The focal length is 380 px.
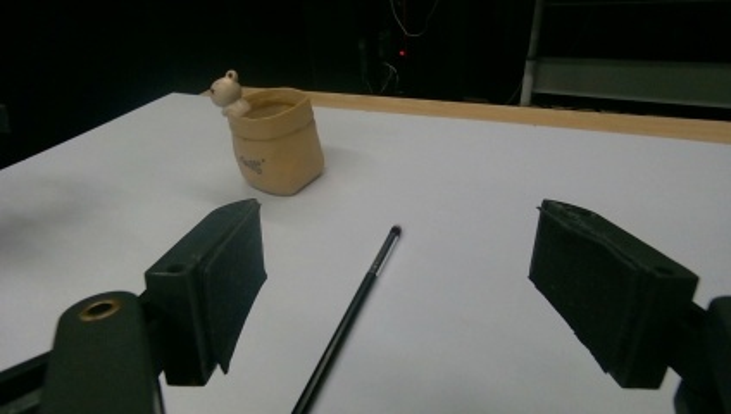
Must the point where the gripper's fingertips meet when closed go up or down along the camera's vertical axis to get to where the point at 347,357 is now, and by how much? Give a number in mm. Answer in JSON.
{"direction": "down", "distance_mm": 73}

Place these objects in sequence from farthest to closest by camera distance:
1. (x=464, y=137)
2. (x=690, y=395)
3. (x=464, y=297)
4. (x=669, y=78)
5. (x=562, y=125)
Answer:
(x=669, y=78) → (x=562, y=125) → (x=464, y=137) → (x=464, y=297) → (x=690, y=395)

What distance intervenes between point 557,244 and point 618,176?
26.6 cm

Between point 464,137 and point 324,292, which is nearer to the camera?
point 324,292

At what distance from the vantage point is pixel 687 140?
32.7cm

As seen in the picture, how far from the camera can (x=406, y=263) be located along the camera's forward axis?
0.837 ft

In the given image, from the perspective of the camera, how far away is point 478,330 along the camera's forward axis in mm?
206

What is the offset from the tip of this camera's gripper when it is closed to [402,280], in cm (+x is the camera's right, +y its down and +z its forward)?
(1.6, 3.9, 13.1)

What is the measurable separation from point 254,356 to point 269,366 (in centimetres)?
1.3

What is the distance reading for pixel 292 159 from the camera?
1.060ft

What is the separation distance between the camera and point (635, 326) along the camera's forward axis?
2.73 inches

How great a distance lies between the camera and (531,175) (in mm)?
318

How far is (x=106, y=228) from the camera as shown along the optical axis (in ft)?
1.117

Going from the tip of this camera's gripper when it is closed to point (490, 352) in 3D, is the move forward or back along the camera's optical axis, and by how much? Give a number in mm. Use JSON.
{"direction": "forward", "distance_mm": 82}

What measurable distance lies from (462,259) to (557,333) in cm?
7.2

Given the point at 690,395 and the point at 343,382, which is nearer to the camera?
the point at 690,395

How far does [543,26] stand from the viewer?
1458 millimetres

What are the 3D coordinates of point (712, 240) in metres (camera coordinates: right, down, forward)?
(0.218, 0.020, 0.232)

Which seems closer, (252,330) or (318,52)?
(252,330)

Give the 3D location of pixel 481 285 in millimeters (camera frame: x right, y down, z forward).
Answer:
(73, 48, 231)

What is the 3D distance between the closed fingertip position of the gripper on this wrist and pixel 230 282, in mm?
52

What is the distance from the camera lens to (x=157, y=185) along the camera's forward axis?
0.395m

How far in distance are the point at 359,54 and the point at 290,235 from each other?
1536mm

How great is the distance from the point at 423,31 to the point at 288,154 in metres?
1.575

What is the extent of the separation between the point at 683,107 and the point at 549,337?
1.586 meters

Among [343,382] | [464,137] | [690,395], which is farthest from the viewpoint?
[464,137]

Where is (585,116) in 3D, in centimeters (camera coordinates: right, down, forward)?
(26.1, -10.8, 43.8)
